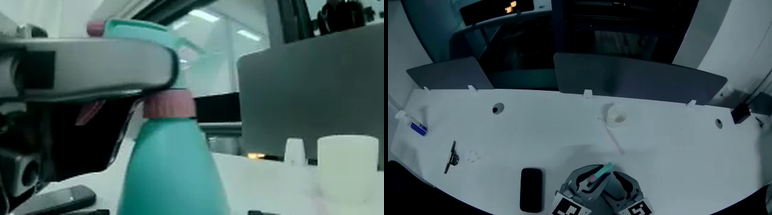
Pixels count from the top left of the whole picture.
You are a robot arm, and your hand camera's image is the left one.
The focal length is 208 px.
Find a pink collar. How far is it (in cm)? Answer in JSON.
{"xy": [171, 105], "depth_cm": 10.5}
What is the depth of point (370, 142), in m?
0.213
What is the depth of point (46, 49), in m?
0.085
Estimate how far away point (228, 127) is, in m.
1.639
